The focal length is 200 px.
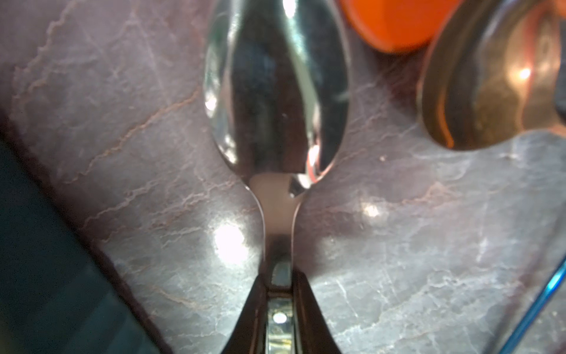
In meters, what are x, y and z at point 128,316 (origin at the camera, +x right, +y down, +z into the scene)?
(-0.076, 0.067, 0.100)

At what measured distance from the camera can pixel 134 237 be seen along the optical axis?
9.0 centimetres

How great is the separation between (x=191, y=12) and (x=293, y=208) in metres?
0.069

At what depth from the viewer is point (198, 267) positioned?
9.5 centimetres

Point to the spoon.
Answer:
(276, 91)

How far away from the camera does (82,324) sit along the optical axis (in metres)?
0.078

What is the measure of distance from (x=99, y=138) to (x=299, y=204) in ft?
0.262

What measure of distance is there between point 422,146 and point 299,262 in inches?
2.64

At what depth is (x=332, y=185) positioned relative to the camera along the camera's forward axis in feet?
0.258

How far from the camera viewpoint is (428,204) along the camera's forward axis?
0.080 meters

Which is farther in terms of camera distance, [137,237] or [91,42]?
[137,237]

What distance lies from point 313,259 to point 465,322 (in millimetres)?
89

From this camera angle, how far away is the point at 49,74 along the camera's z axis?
6.8 centimetres

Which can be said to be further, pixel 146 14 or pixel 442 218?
pixel 442 218

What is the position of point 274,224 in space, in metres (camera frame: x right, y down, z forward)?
(-0.002, 0.019, 0.079)

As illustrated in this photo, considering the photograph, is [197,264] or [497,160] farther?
[197,264]

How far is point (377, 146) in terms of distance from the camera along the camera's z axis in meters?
0.073

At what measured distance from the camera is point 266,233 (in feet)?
0.267
